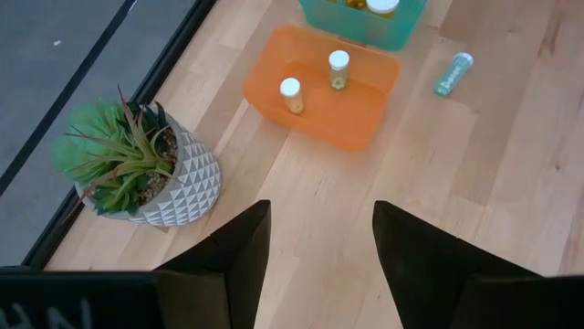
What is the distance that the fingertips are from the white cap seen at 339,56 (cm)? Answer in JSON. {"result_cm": 33.7}
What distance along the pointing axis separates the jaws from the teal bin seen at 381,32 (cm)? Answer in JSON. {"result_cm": 37.9}
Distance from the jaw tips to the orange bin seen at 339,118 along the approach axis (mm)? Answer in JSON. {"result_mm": 343}
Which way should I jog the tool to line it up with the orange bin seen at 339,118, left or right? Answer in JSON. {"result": "right"}
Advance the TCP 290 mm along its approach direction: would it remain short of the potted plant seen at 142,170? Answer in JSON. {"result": false}
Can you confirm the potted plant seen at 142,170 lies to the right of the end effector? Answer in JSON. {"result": false}
